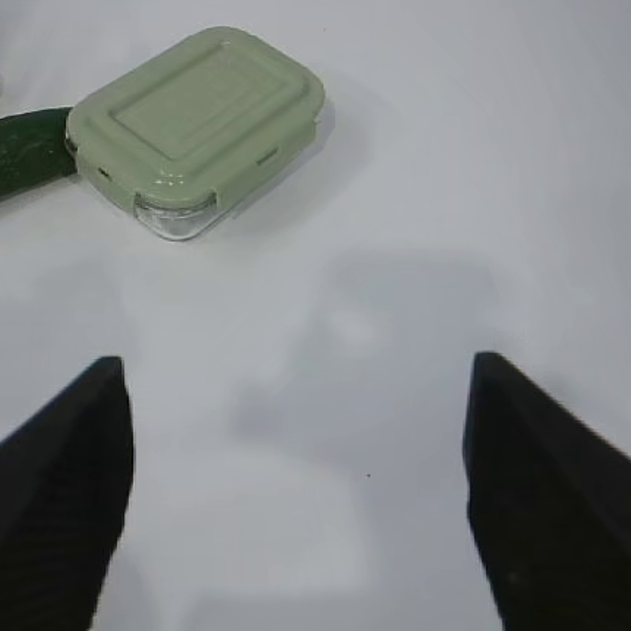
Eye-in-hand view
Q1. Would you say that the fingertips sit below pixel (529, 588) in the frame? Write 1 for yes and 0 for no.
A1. 0

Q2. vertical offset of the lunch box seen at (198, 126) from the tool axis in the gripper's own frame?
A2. down: 2.8 centimeters

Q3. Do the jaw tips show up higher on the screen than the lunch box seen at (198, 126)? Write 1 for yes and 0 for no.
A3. 0

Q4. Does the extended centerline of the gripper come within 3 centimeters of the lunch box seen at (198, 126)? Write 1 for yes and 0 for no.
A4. 0

